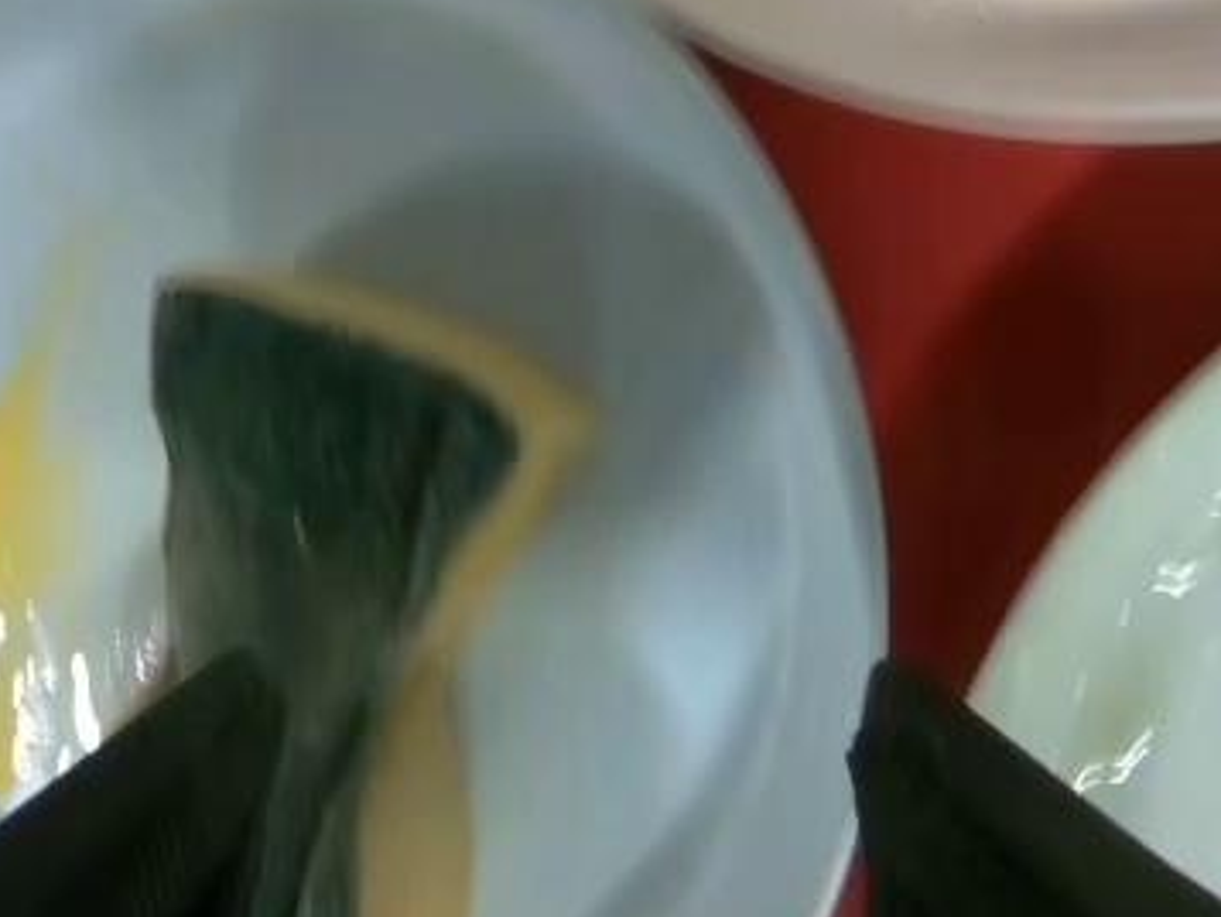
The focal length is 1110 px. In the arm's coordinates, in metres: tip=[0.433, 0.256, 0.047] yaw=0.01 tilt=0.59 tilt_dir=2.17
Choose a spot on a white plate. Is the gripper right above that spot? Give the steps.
White plate: at (251, 56)
Spot straight below the gripper: (700, 599)
Error right in the picture ≈ -0.069 m
Error up in the picture ≈ 0.077 m
Picture right, in the arm's axes = (cos(yaw), sin(yaw)) = (cos(0.01), sin(0.01)) = (1.000, 0.010)
Picture up, in the arm's axes = (-sin(yaw), cos(yaw)) = (-0.010, 1.000)
Move = error right × picture right + error up × picture up = -0.069 × (1.000, 0.010) + 0.077 × (-0.010, 1.000) = (-0.070, 0.076) m
Goal = tip + move = (0.433, 0.256) + (-0.070, 0.076) = (0.363, 0.332) m
Length of the move = √((-0.070)² + 0.076²) = 0.103 m
Lined up (within 0.02 m)? 0.103 ≥ 0.02, so no
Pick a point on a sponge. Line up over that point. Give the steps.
Sponge: at (374, 443)
Spot straight below the gripper: (700, 599)
Error right in the picture ≈ -0.030 m
Error up in the picture ≈ 0.020 m
Picture right, in the arm's axes = (cos(yaw), sin(yaw)) = (cos(0.01), sin(0.01)) = (1.000, 0.010)
Picture up, in the arm's axes = (-sin(yaw), cos(yaw)) = (-0.010, 1.000)
Move = error right × picture right + error up × picture up = -0.030 × (1.000, 0.010) + 0.020 × (-0.010, 1.000) = (-0.030, 0.020) m
Goal = tip + move = (0.433, 0.256) + (-0.030, 0.020) = (0.403, 0.276) m
Length of the move = √((-0.030)² + 0.020²) = 0.036 m
Already lined up (within 0.02 m)? 0.036 ≥ 0.02, so no
